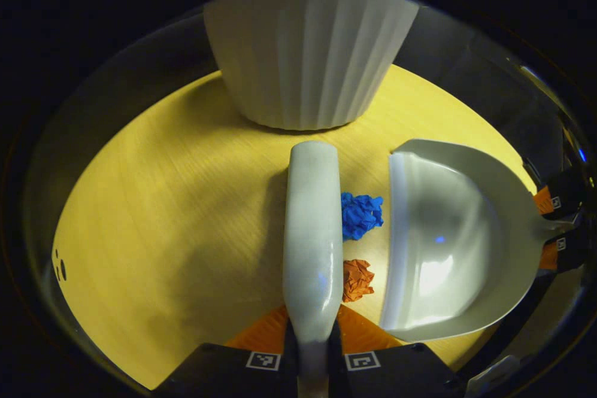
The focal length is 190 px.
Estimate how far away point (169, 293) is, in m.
0.134
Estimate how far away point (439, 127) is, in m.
0.194
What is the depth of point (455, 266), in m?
0.152
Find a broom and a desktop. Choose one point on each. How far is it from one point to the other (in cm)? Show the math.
Broom: at (312, 233), depth ≈ 10.5 cm
Desktop: at (177, 227), depth ≈ 14.7 cm
Difference in the image plane ≈ 12.3 cm
Depth difference = 14.7 − 10.5 = 4.2 cm
Distance = √(difference in the image plane² + depth difference²) = √(12.3² + 4.2²) = 13.0 cm
